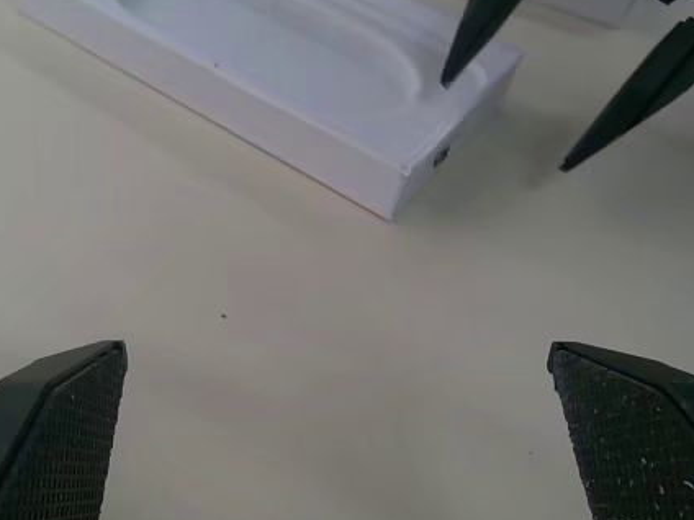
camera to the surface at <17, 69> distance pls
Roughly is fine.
23 cm, roughly.
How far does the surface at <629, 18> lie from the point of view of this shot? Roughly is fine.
I'd say 32 cm.
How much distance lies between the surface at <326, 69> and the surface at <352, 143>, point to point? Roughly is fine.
About 6 cm.
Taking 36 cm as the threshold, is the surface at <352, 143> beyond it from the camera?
No.
